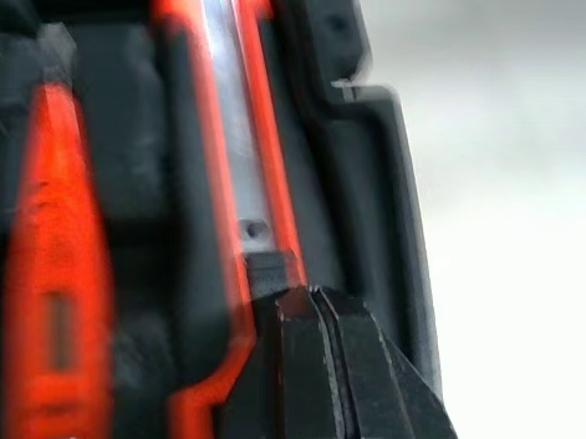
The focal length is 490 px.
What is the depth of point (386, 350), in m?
0.072
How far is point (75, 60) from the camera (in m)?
0.108
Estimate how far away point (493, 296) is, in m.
0.114
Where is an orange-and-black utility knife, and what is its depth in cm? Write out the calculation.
Position in the image: (59, 295)
Edge pixels: (5, 300), (112, 298)
Apparent size = √((112 − 5)² + (300 − 298)²) = 107 px
Physical size ≈ 2.0 cm
Distance from the camera = focal length × physical size ÷ apparent size = 490 × 2.0 ÷ 107 = 9.2 cm
